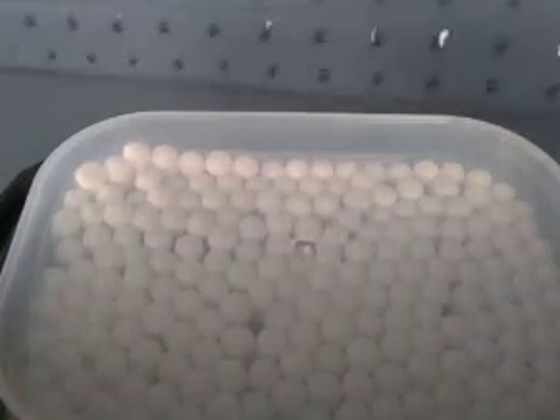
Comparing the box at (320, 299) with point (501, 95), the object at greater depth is point (501, 95).
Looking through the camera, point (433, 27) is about 278 millimeters away.
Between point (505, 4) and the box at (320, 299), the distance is 212 millimeters.
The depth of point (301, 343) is 85 millimeters.
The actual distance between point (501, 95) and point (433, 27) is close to 47 millimeters.
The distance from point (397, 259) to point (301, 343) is 20 millimeters.
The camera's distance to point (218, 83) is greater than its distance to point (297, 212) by 237 millimeters.
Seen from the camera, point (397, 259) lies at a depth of 94 millimeters.
